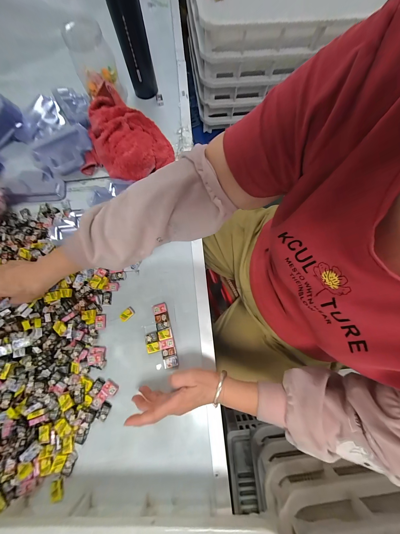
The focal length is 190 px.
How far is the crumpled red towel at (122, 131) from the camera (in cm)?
44.9
